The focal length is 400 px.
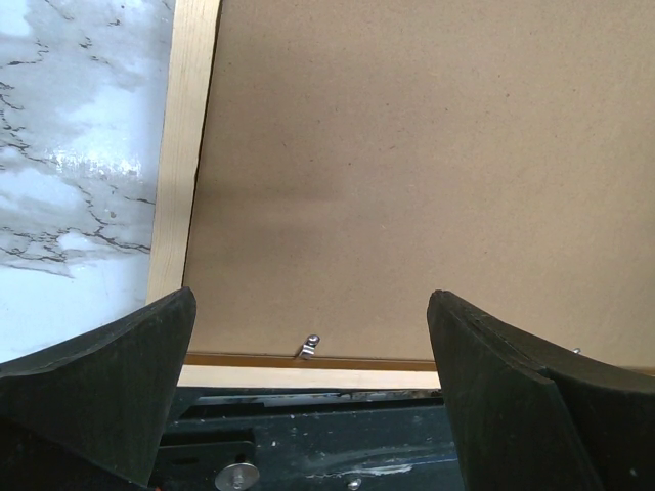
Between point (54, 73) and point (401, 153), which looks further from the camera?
point (401, 153)

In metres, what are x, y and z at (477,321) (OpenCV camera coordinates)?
(0.040, 0.019, 0.107)

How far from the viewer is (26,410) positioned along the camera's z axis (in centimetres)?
6.5

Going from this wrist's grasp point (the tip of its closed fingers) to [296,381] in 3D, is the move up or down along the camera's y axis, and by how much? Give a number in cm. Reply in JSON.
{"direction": "down", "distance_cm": 5.8}

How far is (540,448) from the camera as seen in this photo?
72mm

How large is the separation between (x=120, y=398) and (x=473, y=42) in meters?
0.204

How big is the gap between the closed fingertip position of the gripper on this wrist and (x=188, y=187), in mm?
86

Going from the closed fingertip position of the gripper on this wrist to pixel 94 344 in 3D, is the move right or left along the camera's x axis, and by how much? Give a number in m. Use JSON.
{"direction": "left", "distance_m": 0.048}

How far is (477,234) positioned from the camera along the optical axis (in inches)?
9.56

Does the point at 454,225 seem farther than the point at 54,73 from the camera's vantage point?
Yes

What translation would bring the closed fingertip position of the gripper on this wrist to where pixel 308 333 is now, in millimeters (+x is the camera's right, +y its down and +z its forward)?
(-7, 32, 96)

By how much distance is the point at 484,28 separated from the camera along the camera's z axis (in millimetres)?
189

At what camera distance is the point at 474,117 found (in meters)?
0.208

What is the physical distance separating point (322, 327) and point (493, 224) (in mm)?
122

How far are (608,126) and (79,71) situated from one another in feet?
0.894

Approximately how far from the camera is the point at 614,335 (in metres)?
0.325

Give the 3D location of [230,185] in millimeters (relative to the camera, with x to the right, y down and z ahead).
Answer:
(-48, -31, 192)

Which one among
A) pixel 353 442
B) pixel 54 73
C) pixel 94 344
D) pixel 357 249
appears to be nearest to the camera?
pixel 94 344

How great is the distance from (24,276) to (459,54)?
232 mm

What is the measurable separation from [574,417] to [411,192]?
0.549ft

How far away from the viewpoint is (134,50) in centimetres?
15.9

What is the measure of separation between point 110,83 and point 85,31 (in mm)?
19

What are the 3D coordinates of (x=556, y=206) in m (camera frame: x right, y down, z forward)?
(0.141, -0.028, 0.249)

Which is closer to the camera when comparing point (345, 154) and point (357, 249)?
point (345, 154)

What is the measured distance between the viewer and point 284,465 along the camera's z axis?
0.962ft

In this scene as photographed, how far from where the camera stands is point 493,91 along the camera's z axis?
0.671ft

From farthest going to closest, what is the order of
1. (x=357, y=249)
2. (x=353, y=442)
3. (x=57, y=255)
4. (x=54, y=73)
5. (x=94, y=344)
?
(x=353, y=442) → (x=357, y=249) → (x=57, y=255) → (x=54, y=73) → (x=94, y=344)
